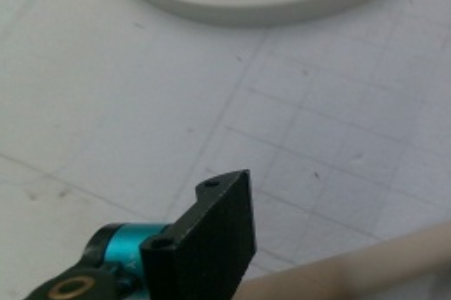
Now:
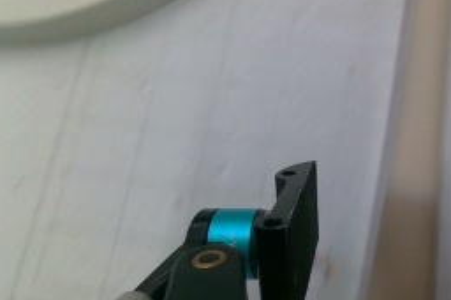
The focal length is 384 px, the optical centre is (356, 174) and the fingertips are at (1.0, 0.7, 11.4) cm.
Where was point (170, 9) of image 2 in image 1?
[339, 18]
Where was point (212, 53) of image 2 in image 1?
[368, 60]
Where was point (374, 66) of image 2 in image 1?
out of view
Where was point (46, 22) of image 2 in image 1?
[244, 9]
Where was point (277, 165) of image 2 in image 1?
[406, 164]
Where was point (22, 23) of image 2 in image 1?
[225, 7]
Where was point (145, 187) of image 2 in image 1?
[289, 158]
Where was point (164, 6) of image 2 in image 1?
[335, 15]
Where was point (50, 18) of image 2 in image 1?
[248, 7]
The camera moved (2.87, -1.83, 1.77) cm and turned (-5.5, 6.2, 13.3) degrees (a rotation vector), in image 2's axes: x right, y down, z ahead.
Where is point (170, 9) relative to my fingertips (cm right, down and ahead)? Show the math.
In image 1: (339, 18)
Lens distortion: small
Without the rotation = (339, 18) rotated by (5.5, -6.2, -13.3) degrees = (253, -16)
Parallax in x = 253 - 170 = 83 px
Pixels from centre = 253 - 356 = -103 px
Depth = (focal length * move right - pixels from centre * move ahead) / parallax = (384 * 2.87 - (-103) * 1.77) / 83 = (1102.08 - (-182.31)) / 83 = 1284.39 / 83 = 15.5 cm
Right of the camera = (x - centre x) * depth / focal length = (170 - 356) * 15.5 / 384 = -7.5 cm
Down from the camera = (y - centre y) * depth / focal length = (9 - 174) * 15.5 / 384 = -6.7 cm
Offset = (right, down, depth) - fingertips = (-7.5, -6.7, 15.5) - (1.0, 0.7, 11.4) = (-8.5, -7.4, 4.1) cm
Between the fingers? no
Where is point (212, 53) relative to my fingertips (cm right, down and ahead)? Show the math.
In image 1: (368, 60)
Lens distortion: small
Without the rotation = (368, 60) rotated by (5.5, -6.2, -13.3) degrees = (294, 23)
Parallax in x = 294 - 212 = 82 px
Pixels from centre = 294 - 356 = -62 px
Depth = (focal length * move right - pixels from centre * move ahead) / parallax = (384 * 2.87 - (-62) * 1.77) / 82 = (1102.08 - (-109.74)) / 82 = 1211.82 / 82 = 14.8 cm
Right of the camera = (x - centre x) * depth / focal length = (212 - 356) * 14.8 / 384 = -5.6 cm
Down from the camera = (y - centre y) * depth / focal length = (53 - 174) * 14.8 / 384 = -4.7 cm
Offset = (right, down, depth) - fingertips = (-5.6, -4.7, 14.8) - (1.0, 0.7, 11.4) = (-6.6, -5.4, 3.4) cm
Between the fingers? no
